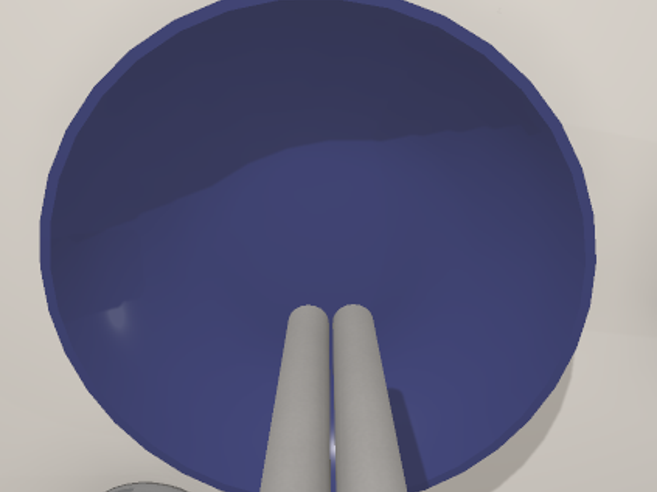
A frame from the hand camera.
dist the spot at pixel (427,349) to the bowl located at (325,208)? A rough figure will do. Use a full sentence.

As the crow flies, the spot at pixel (427,349) to the bowl located at (325,208) is 63 millimeters.

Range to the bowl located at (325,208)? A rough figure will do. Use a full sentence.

The distance from the camera to the bowl located at (325,208) is 173 millimeters.

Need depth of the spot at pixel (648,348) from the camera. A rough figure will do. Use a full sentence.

The z-distance from the camera to the spot at pixel (648,348) is 190 millimeters.

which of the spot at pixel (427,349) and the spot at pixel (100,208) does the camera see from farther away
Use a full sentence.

In this photo, of the spot at pixel (427,349) and the spot at pixel (100,208), the more distant one is the spot at pixel (427,349).

